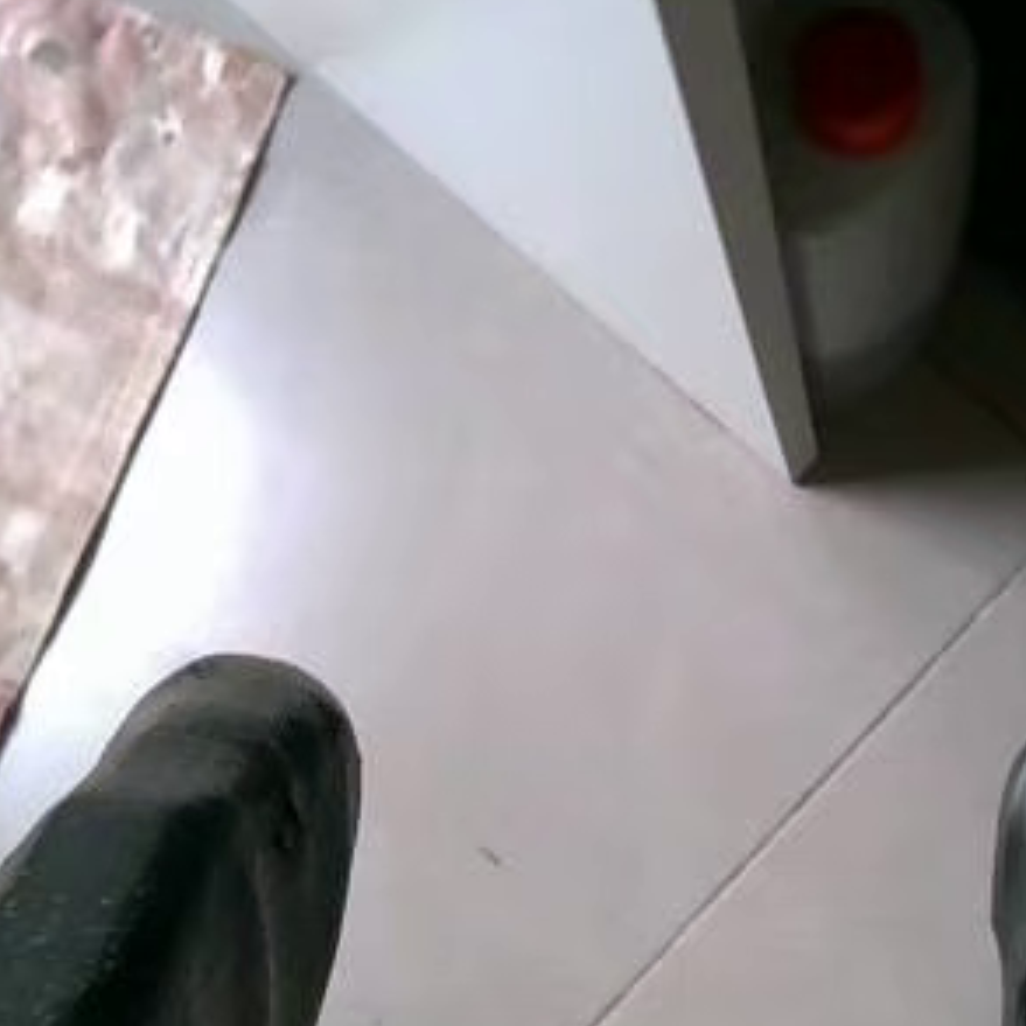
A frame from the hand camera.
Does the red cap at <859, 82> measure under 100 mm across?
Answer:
yes
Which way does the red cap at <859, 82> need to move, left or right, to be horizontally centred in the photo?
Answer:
left
